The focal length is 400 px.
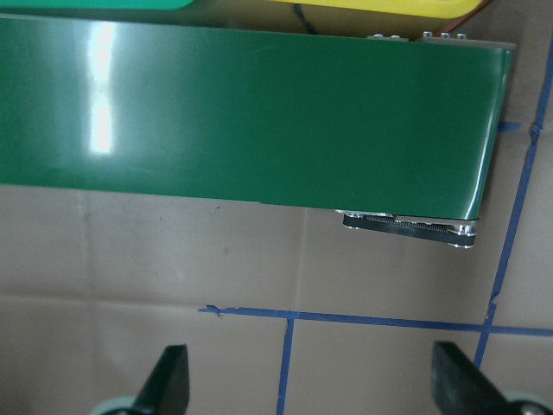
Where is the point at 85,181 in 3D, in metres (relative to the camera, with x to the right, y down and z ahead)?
(-0.179, -0.022, 0.365)

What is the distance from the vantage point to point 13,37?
33.2cm

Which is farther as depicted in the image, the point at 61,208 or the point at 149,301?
the point at 149,301

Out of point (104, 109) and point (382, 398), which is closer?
point (104, 109)

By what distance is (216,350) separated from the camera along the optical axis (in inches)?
19.75

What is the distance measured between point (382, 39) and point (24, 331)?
0.53 metres

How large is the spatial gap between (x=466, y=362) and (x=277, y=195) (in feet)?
0.84

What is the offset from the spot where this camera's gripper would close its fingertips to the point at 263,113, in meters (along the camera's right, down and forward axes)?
(-0.026, -0.139, 0.187)

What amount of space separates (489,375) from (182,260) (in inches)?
16.26

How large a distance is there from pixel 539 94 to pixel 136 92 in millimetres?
397

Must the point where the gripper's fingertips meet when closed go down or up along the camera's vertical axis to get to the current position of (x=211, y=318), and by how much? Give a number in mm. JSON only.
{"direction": "down", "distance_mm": 79}

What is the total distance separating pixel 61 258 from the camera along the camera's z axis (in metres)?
0.47

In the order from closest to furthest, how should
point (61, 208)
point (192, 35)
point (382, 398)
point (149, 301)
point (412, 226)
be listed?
point (192, 35)
point (412, 226)
point (61, 208)
point (149, 301)
point (382, 398)

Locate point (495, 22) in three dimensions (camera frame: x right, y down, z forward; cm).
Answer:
(21.0, -17.9, 39.1)

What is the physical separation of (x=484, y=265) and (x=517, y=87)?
0.20 meters

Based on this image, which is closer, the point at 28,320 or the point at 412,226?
the point at 412,226

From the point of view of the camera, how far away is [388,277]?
0.47m

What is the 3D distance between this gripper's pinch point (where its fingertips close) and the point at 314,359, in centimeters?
37.1

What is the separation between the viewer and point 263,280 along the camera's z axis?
47.3 cm

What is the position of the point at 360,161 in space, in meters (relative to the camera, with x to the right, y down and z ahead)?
(0.071, -0.039, 0.357)

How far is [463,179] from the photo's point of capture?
36.1 centimetres

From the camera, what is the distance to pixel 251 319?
48.8 cm

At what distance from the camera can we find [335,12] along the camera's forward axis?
0.39 meters

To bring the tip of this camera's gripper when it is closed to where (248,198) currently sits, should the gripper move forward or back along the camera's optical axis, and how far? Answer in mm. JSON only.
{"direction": "forward", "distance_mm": 209}

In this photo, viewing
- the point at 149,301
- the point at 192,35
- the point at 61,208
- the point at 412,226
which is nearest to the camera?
the point at 192,35

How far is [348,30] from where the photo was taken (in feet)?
1.29

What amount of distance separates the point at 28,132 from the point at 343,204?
289 millimetres
